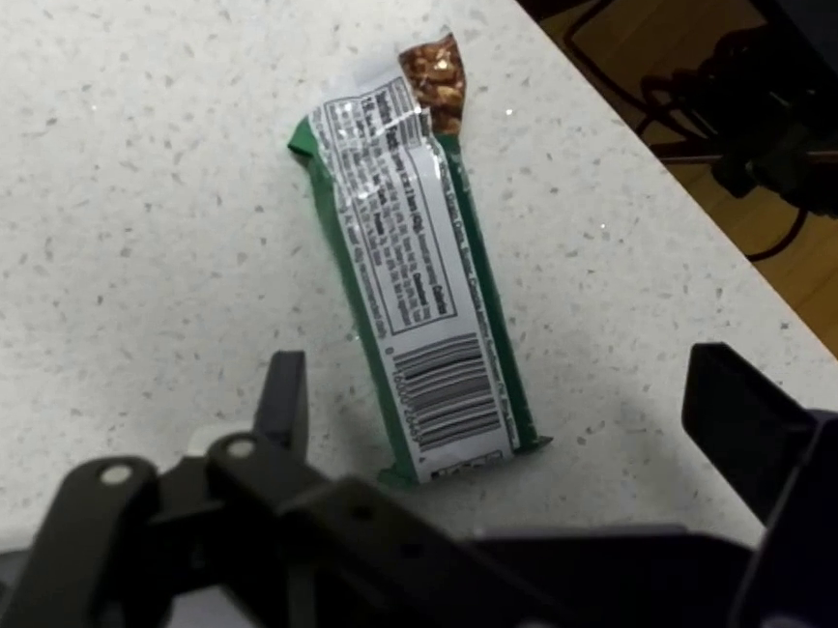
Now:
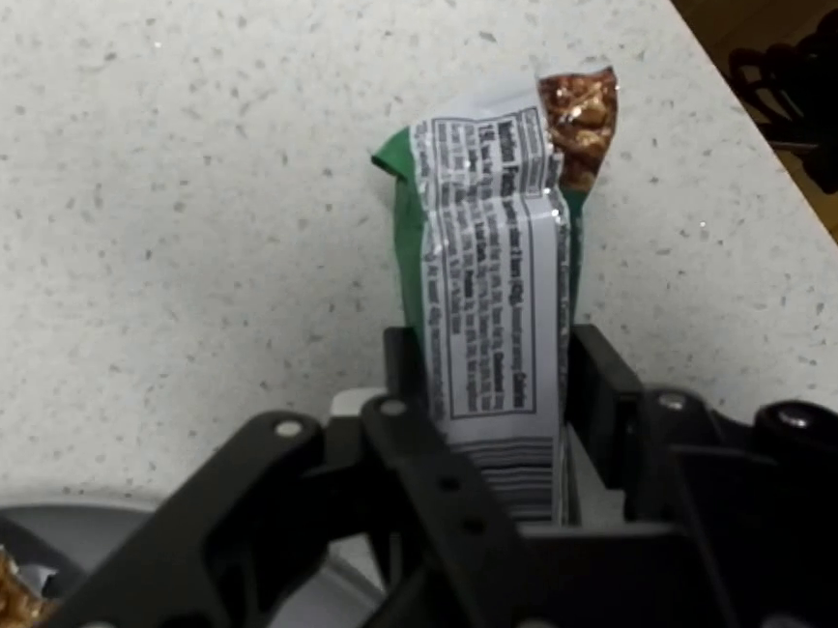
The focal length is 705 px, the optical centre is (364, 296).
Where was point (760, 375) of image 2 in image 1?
[676, 359]
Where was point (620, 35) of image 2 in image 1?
[505, 65]
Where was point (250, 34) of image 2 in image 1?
[178, 91]
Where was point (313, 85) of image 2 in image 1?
[239, 132]
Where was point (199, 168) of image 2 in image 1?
[141, 215]
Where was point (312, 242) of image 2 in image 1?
[252, 274]
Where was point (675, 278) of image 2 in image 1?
[586, 277]
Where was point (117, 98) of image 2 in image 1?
[60, 158]
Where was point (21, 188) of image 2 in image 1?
out of view
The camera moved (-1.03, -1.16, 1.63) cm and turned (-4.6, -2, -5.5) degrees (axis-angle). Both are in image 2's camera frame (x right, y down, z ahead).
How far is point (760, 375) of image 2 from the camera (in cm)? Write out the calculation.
Same point in image 1: (676, 359)
Lens distortion: small
With the camera's turn undone = (676, 359) rotated by (4.6, 2, 5.5) degrees = (699, 334)
Shift in x = 699 - 760 = -61 px
Pixels from centre = 699 - 364 = 335 px
Depth = (focal length × move right - pixels from centre × move ahead) / shift = (705 × (-1.03) - 335 × 1.63) / (-61) = (-726.15 - 546.05) / (-61) = -1272.2 / (-61) = 20.9 cm
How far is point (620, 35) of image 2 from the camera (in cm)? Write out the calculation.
Same point in image 1: (505, 65)
Lens distortion: small
With the camera's turn undone = (505, 65) rotated by (4.6, 2, 5.5) degrees = (561, 15)
Shift in x = 561 - 620 = -59 px
Pixels from centre = 561 - 364 = 197 px
Depth = (focal length × move right - pixels from centre × move ahead) / shift = (705 × (-1.03) - 197 × 1.63) / (-59) = (-726.15 - 321.11) / (-59) = -1047.26 / (-59) = 17.8 cm
